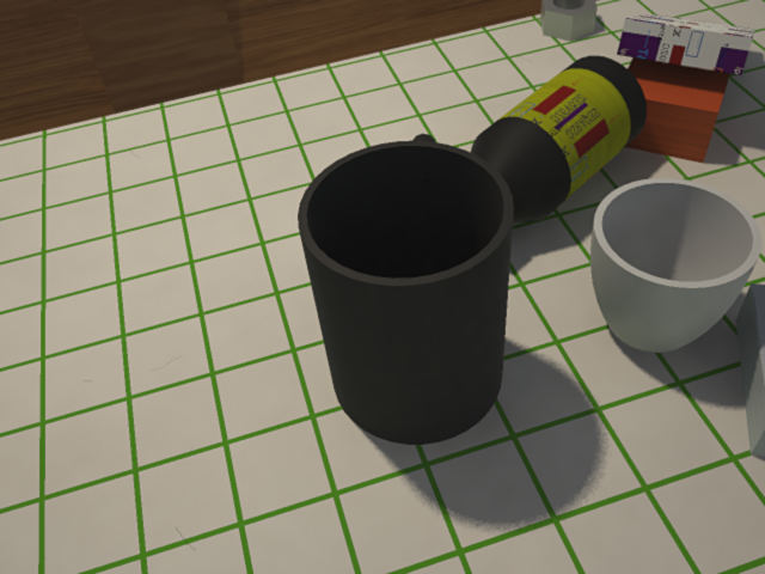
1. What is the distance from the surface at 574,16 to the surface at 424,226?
approx. 0.243 m
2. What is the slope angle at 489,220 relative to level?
approx. 90°
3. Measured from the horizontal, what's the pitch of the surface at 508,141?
approx. 29°
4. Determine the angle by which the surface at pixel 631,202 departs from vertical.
approx. 2°
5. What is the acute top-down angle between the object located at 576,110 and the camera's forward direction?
approx. 49°
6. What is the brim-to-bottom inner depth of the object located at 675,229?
approx. 0.048 m
